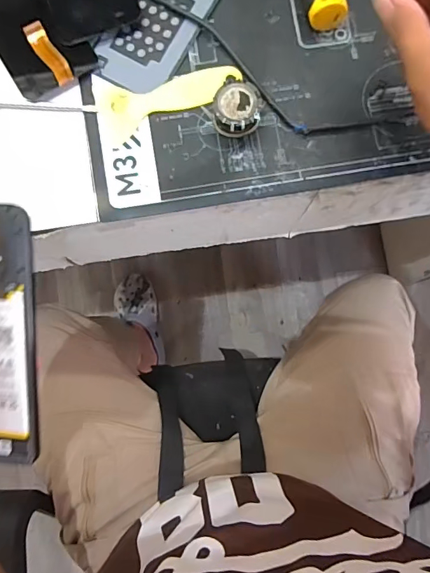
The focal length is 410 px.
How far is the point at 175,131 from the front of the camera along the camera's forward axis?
1.222 ft

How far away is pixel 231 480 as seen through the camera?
1.297 ft

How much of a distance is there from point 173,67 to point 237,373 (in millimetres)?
437

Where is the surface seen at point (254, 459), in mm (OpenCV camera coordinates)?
(49, 218, 497)

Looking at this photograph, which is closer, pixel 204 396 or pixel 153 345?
pixel 204 396

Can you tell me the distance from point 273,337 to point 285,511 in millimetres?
799

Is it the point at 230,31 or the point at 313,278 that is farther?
the point at 313,278

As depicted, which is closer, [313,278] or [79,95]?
[79,95]

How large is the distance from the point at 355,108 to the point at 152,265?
2.658 ft

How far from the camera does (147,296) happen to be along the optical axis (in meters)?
1.085

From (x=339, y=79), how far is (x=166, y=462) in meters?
0.452

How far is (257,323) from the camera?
1132mm

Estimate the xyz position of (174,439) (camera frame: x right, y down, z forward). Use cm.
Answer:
(-5.4, 20.5, 53.1)

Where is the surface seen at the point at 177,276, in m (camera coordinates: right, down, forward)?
(-0.102, -0.019, 1.137)

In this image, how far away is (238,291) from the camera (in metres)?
1.148

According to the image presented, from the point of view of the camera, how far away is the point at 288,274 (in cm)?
115.3

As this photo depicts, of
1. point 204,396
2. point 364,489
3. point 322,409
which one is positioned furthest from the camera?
point 204,396

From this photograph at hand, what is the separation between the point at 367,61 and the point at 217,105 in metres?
0.142

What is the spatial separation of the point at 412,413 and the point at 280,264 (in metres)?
0.664

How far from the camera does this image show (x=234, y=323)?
1128mm

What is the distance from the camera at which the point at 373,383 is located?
51.3cm

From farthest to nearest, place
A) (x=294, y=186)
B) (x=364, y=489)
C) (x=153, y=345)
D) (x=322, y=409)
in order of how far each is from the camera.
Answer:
(x=153, y=345)
(x=322, y=409)
(x=364, y=489)
(x=294, y=186)

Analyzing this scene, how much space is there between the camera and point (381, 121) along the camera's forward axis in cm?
37.5
